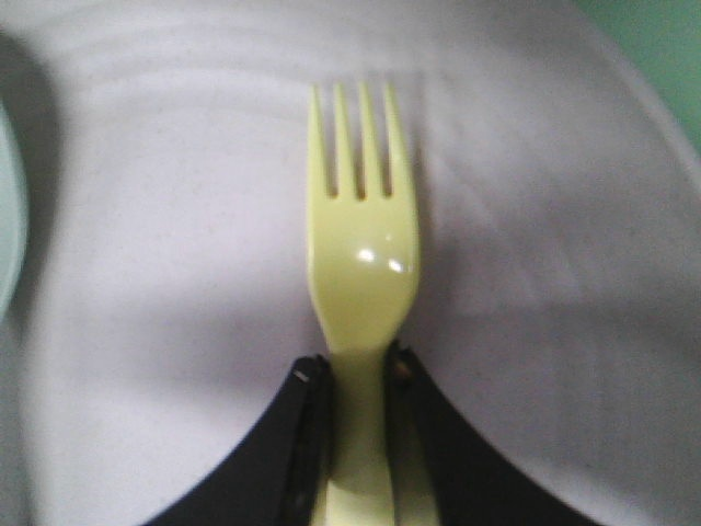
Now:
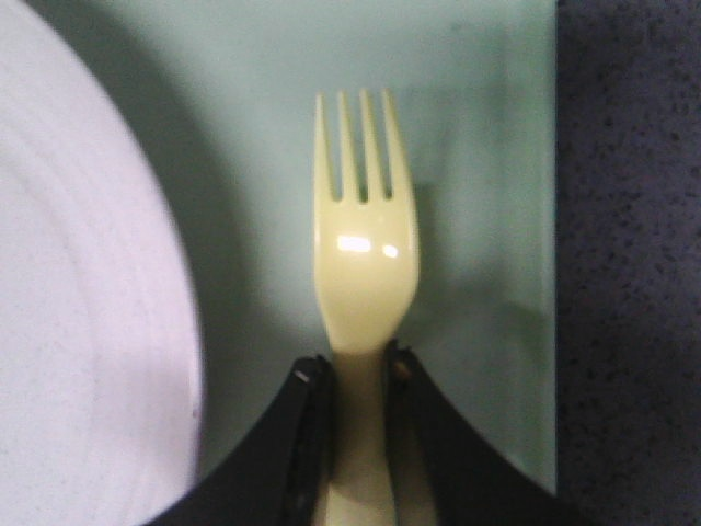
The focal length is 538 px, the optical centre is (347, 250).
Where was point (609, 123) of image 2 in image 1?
out of view
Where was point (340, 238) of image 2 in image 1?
moved
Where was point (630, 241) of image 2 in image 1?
out of view
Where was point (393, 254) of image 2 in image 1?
moved
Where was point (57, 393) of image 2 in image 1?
hidden
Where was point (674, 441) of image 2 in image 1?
out of view
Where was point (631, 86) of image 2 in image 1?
out of view
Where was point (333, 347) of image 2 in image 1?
moved
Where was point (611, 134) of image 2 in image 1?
out of view
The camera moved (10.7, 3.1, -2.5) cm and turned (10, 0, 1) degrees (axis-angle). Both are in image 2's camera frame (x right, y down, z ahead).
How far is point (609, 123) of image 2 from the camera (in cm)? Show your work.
In image 1: out of view, so can't triangulate
Depth by eye ≈ 13.8 cm
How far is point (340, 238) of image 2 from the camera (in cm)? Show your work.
In image 1: it moved, so can't triangulate
Depth by eye ≈ 11.6 cm
